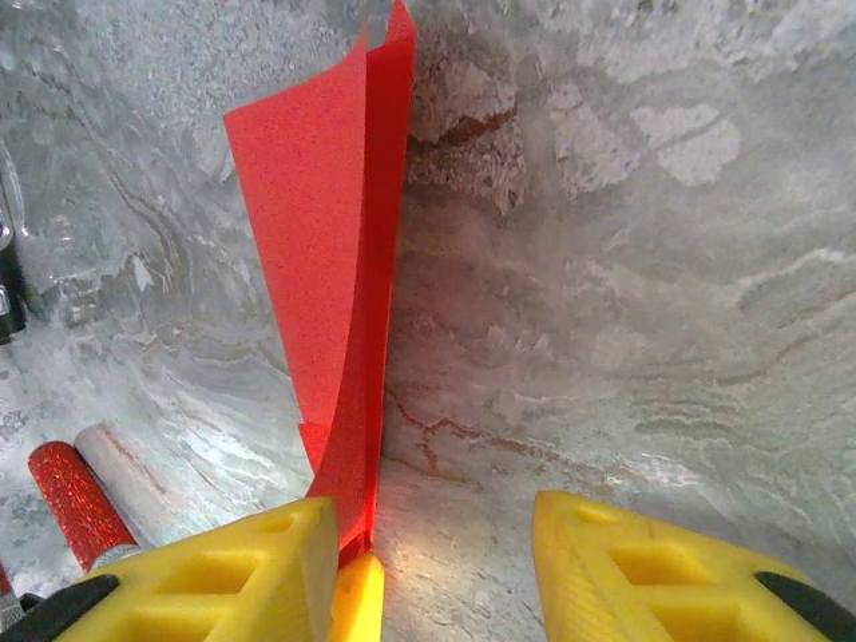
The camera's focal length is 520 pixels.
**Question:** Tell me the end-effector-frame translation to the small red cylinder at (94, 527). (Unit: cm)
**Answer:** left 27.1 centimetres, down 25.7 centimetres, forward 23.9 centimetres

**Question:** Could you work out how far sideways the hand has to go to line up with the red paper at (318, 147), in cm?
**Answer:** left 3.0 centimetres

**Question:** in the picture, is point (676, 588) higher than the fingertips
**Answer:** no

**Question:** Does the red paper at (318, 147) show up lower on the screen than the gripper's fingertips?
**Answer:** no

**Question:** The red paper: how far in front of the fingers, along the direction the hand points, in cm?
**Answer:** ~7.5 centimetres

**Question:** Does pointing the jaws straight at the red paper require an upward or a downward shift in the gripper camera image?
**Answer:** up

